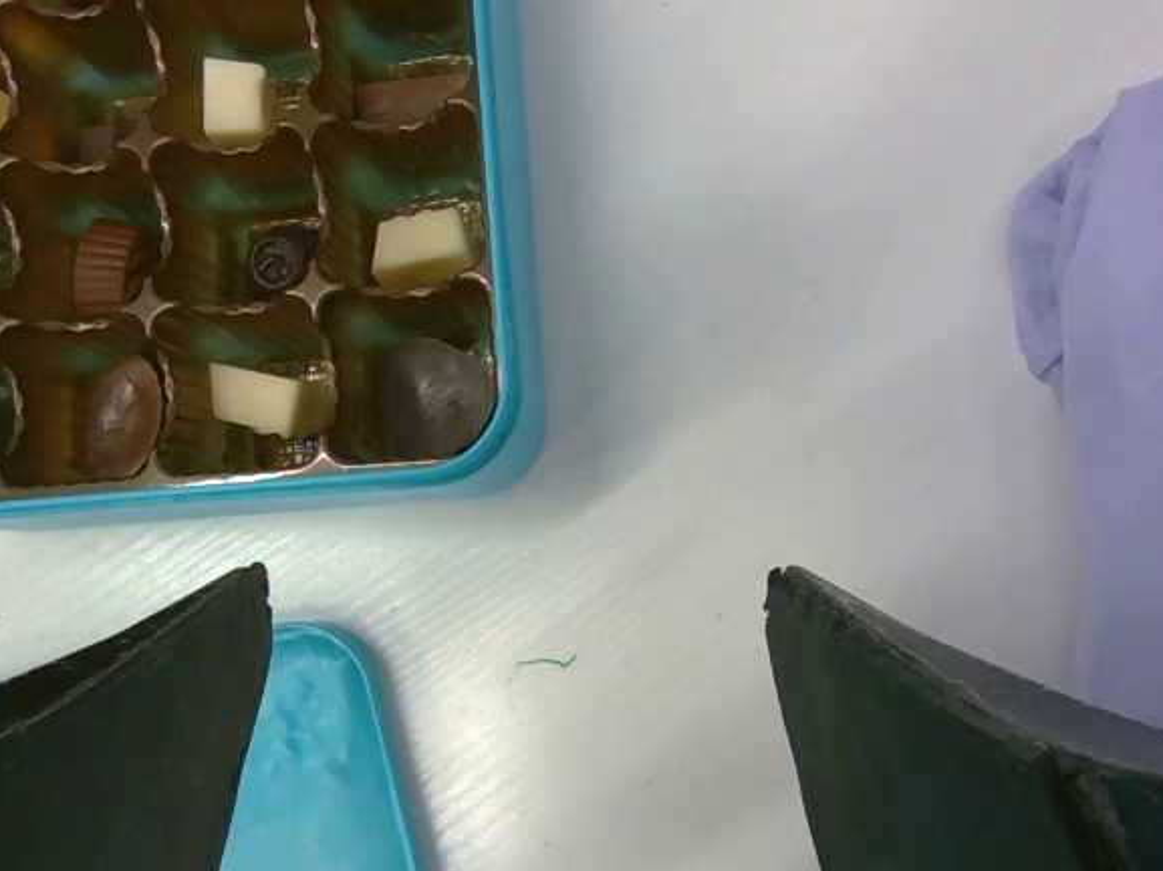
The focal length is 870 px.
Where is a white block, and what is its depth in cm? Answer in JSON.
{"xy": [424, 246], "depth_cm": 22.7}
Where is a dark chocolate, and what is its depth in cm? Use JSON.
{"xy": [436, 388], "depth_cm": 23.3}
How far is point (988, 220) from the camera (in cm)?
23.7
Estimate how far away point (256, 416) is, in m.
0.232
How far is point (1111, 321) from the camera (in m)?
0.165
